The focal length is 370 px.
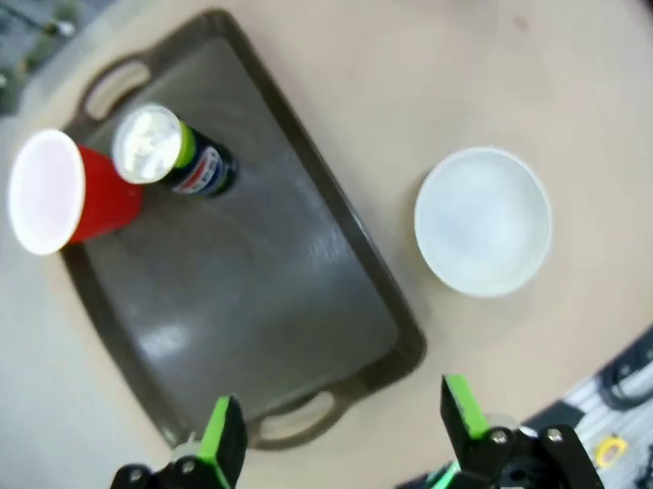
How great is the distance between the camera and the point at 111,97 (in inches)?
12.31

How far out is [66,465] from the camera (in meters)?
0.355

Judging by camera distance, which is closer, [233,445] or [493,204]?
[233,445]

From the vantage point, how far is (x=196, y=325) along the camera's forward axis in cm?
32.5

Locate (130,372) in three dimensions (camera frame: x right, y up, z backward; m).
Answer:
(-0.195, -0.124, -0.336)

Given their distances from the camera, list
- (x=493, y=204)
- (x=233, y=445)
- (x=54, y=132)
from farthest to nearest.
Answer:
(x=493, y=204), (x=54, y=132), (x=233, y=445)

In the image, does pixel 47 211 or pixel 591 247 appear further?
pixel 591 247

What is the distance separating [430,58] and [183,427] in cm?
44.6

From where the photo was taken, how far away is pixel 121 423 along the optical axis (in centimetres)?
34.4

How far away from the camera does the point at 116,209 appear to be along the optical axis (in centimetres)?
29.3

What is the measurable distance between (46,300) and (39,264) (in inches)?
1.60

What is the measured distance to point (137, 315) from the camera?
12.87 inches

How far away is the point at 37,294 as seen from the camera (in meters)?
0.332

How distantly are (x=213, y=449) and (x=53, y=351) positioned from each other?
1.210ft

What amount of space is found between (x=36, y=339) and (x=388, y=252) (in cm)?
40.5

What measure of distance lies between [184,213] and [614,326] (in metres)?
0.493

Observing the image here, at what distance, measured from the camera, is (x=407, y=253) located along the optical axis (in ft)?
1.066

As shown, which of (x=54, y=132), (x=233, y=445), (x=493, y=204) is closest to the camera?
(x=233, y=445)

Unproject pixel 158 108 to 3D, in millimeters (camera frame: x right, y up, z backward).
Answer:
(-104, 94, -214)

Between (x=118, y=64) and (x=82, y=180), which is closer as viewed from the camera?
(x=82, y=180)

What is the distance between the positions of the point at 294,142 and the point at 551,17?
0.344 m

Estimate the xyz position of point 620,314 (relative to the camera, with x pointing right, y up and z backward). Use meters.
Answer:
(0.363, -0.074, -0.335)

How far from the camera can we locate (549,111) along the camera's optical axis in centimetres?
31.7
